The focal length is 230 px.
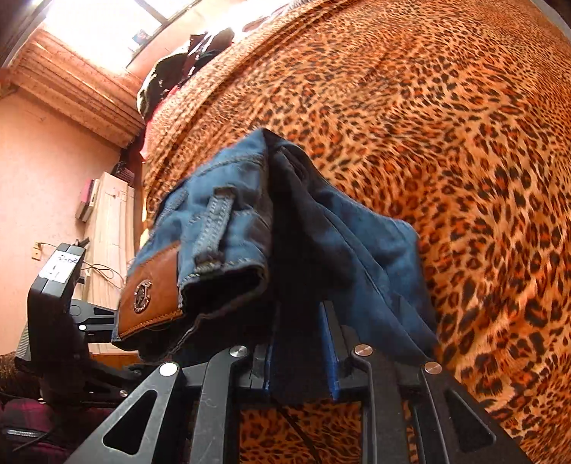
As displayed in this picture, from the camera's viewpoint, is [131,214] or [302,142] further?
[131,214]

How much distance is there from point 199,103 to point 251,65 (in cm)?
12.8

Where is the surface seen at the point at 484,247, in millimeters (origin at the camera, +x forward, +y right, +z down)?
(134, 156, 10)

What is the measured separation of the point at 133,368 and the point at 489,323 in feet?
0.886

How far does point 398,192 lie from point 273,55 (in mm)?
361

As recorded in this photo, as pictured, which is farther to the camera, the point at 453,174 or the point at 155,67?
the point at 155,67

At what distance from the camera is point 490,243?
0.131m

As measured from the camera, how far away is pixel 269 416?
0.172 m

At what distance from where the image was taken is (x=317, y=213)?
0.170 metres

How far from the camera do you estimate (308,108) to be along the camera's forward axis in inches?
10.34

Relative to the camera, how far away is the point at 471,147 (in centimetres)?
15.5

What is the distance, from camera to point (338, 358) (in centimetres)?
6.8

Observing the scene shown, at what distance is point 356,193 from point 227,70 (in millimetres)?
431

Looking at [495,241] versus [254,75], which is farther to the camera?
[254,75]

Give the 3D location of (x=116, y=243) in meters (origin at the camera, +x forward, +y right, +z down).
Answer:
(1.409, -1.269, 0.065)

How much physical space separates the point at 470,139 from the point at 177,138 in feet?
1.473

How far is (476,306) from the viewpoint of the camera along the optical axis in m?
0.124

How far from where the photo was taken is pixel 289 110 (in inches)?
10.91

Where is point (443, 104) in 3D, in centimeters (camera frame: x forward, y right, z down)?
(17.8, 16.6, -14.1)

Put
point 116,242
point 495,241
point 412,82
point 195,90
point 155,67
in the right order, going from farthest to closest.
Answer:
point 116,242 → point 155,67 → point 195,90 → point 412,82 → point 495,241

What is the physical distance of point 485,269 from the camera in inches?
5.06

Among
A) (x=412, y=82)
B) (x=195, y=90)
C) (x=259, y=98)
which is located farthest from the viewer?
(x=195, y=90)

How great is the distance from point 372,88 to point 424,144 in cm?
10.7
